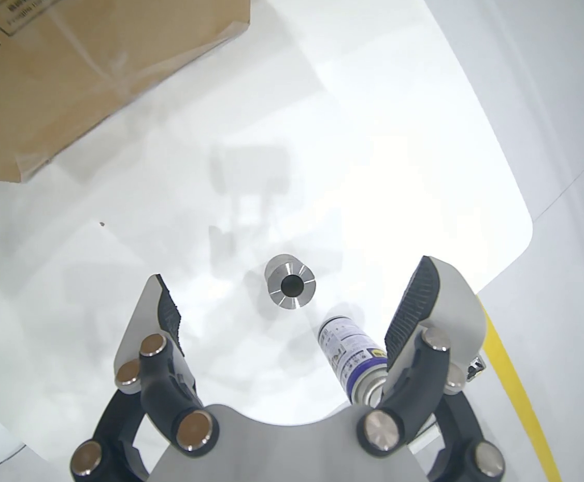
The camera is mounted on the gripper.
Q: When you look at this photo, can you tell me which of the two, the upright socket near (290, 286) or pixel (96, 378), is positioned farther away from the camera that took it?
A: Pixel (96, 378), it's more distant.
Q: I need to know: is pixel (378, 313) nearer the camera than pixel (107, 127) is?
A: no
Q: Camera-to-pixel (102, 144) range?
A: Pixel (102, 144) sits about 20.9 cm away.
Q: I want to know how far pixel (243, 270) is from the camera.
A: 23.8 cm or so.
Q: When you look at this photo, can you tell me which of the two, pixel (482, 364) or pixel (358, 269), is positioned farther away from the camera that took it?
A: That would be pixel (482, 364).
